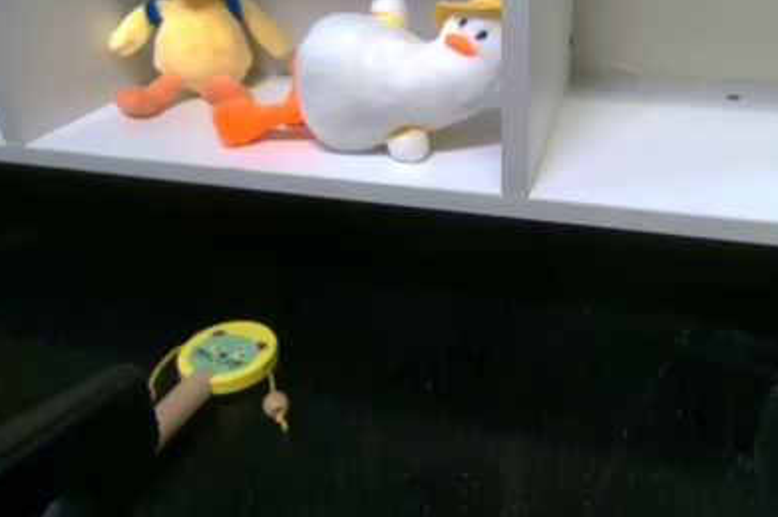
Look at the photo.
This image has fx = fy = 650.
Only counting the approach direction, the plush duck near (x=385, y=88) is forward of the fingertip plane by 249 millimetres.
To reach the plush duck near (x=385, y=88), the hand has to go left.
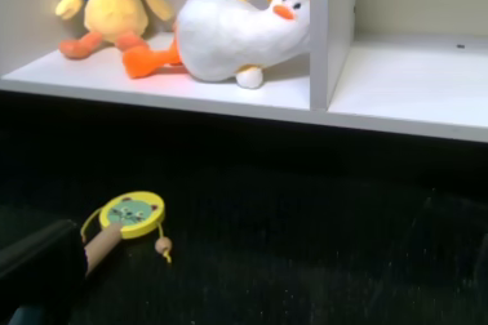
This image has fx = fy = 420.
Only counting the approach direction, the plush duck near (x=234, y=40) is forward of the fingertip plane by 249 millimetres.
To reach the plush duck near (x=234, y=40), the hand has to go left.
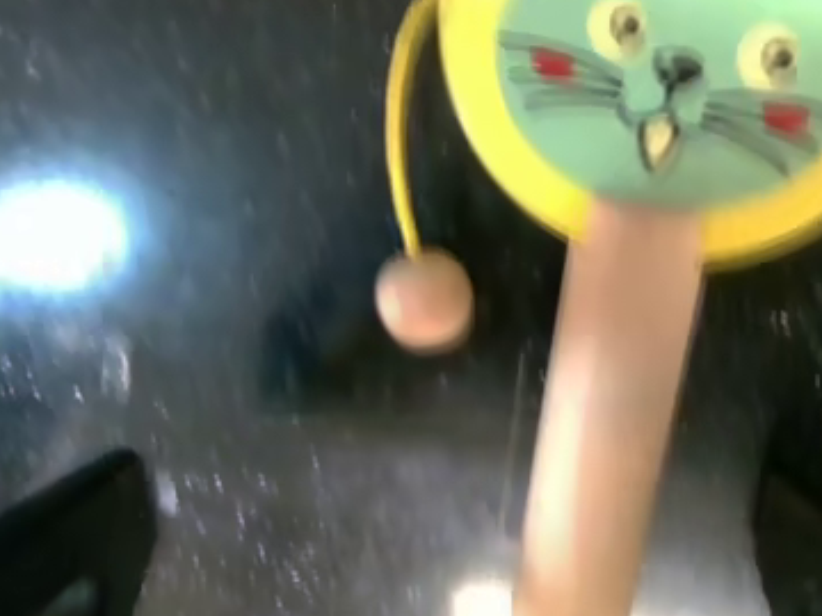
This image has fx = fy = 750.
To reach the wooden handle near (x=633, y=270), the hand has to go right.
